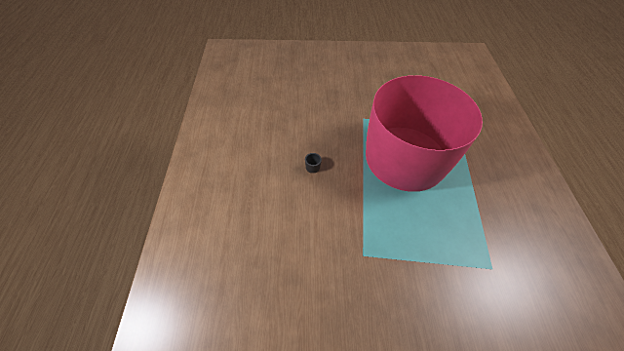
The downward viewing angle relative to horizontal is 55 degrees.
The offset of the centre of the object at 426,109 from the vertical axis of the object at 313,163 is 235 mm.
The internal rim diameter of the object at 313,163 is 32 mm.
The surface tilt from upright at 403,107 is 4 degrees.
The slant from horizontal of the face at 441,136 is 83 degrees.
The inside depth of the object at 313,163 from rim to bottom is 28 mm.
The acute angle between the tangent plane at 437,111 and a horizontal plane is 86 degrees.
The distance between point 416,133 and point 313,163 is 292 mm.
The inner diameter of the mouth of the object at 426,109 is 220 mm.
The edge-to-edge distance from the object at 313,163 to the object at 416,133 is 110 mm.
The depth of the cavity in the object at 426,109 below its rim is 157 mm.
